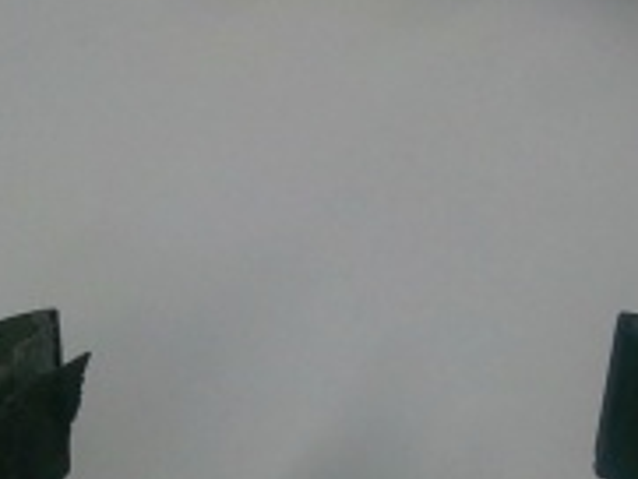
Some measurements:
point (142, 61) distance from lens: 27.5 centimeters.
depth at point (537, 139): 28.4 centimeters.
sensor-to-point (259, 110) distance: 26.7 centimeters.
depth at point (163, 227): 22.4 centimeters.
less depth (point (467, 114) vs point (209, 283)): Point (209, 283).
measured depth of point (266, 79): 28.0 centimeters.
